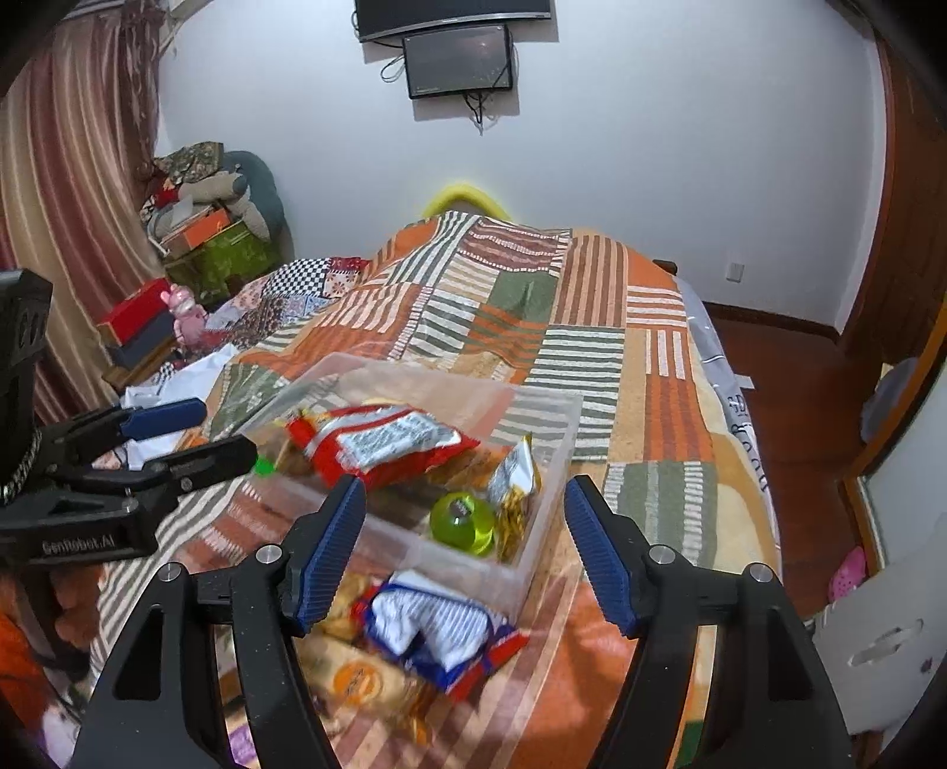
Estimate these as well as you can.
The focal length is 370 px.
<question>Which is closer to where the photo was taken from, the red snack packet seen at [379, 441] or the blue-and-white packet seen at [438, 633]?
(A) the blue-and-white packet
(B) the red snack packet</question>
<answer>A</answer>
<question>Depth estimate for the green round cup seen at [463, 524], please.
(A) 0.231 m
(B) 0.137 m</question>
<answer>A</answer>
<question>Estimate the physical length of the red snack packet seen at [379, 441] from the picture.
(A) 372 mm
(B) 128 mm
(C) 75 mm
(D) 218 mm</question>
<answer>B</answer>
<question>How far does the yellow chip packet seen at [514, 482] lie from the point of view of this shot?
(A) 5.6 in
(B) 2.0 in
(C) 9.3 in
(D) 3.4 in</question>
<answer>C</answer>
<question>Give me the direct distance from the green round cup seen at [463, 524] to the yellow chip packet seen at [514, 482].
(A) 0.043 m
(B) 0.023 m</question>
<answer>A</answer>
